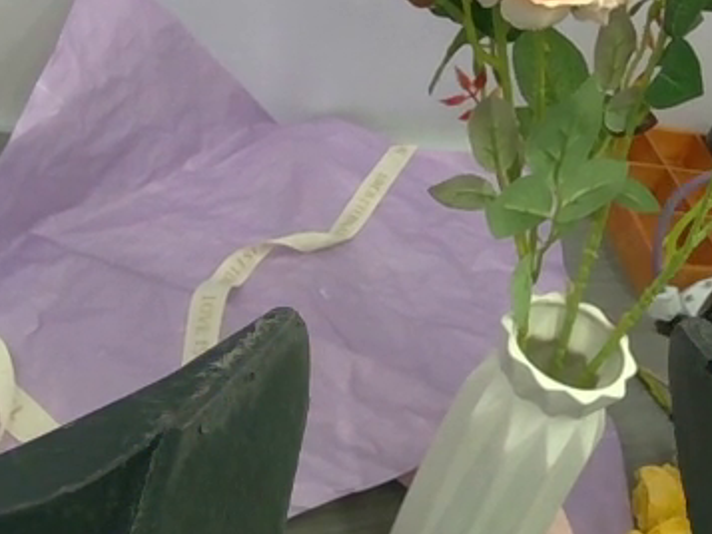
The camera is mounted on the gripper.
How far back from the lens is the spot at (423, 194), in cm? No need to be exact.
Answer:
roughly 87cm
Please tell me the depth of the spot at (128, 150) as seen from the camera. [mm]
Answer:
roughly 763mm
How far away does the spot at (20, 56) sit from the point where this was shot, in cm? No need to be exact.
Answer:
roughly 79cm
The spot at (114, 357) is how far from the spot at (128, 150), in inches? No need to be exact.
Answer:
roughly 8in
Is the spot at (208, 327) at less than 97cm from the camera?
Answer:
yes
